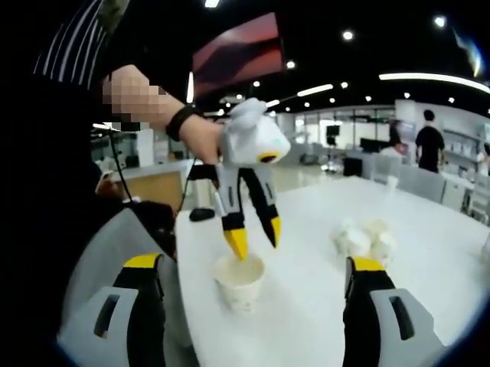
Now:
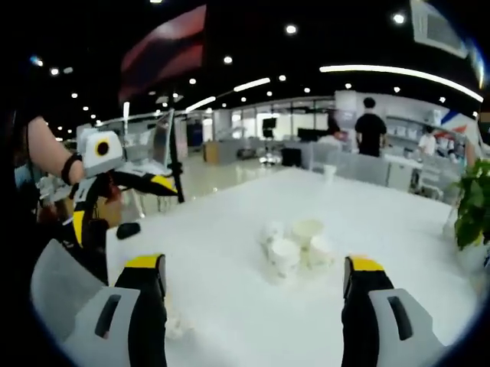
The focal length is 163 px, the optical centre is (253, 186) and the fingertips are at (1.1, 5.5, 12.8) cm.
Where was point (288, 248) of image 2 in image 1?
[362, 238]
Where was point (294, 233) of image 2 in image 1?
[365, 229]
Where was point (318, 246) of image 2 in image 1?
[385, 242]
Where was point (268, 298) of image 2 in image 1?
[337, 284]
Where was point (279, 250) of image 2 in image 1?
[355, 239]
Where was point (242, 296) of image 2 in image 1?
[315, 280]
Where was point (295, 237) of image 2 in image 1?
[366, 233]
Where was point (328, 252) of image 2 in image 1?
[392, 247]
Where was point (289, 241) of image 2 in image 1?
[363, 234]
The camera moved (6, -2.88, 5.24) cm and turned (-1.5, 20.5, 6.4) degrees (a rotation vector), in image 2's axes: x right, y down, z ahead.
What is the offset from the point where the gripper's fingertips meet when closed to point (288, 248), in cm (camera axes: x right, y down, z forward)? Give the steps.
Same point in image 1: (362, 238)
Lens distortion: too large to triangulate
Estimated depth ~ 26.7 cm
Right of the camera ~ 6.1 cm
Down from the camera ~ 10.9 cm
From the fingertips = (right, down, depth) - fingertips = (6.1, 10.9, 26.7) - (1.1, 5.5, 12.8) = (5.0, 5.4, 13.9) cm
Would the fingertips close on that exact spot? no
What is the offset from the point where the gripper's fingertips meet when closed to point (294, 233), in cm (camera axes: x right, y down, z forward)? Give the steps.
Same point in image 1: (365, 229)
Lens distortion: too large to triangulate
Estimated depth ~ 31.7 cm
Right of the camera ~ 8.3 cm
Down from the camera ~ 9.8 cm
From the fingertips = (right, down, depth) - fingertips = (8.3, 9.8, 31.7) - (1.1, 5.5, 12.8) = (7.2, 4.3, 18.9) cm
Would the fingertips close on that exact spot? no
